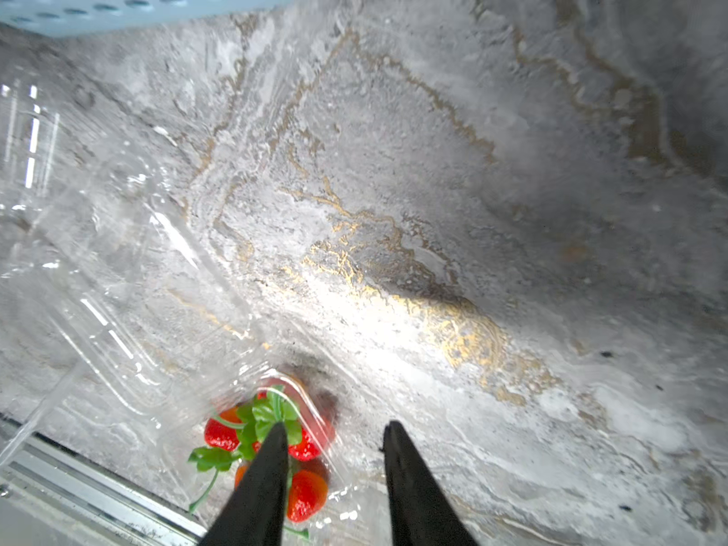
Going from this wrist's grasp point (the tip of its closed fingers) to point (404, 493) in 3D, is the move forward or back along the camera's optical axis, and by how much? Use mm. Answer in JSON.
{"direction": "back", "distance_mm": 23}

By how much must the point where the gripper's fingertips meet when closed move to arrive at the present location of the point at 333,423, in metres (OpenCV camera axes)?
(-0.011, 0.028, 0.075)

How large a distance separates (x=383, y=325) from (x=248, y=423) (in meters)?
0.089

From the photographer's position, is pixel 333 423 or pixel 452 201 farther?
pixel 333 423

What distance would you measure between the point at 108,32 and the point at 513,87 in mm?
181

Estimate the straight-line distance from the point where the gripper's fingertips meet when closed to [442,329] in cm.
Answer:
7.0

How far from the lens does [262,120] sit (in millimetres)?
134

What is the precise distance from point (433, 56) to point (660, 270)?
11.4 centimetres

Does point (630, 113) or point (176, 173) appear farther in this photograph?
point (176, 173)

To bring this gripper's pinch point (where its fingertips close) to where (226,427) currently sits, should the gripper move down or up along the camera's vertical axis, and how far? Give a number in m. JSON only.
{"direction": "down", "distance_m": 0.029}

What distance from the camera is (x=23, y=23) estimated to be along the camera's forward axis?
118mm

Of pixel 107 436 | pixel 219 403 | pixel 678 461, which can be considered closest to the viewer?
pixel 678 461

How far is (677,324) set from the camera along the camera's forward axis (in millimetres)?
128

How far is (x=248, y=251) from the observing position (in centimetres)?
15.2

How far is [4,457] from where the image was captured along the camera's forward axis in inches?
9.69

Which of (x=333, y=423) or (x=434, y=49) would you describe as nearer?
(x=434, y=49)

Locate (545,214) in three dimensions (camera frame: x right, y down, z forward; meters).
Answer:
(0.070, -0.021, 0.126)

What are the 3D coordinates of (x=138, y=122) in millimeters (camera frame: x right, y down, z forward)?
(-114, -71, 144)

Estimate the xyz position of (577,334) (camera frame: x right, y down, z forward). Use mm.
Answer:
(88, 24, 136)

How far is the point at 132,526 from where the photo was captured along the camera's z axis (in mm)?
234

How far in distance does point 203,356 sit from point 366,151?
142 mm

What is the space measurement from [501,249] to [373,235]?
0.054 m

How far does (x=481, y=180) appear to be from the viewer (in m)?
0.126

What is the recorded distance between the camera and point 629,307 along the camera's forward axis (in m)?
0.130

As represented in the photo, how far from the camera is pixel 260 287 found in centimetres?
15.6

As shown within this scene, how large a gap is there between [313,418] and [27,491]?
11.66 inches

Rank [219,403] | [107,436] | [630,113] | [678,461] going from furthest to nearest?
[107,436] > [219,403] > [678,461] > [630,113]
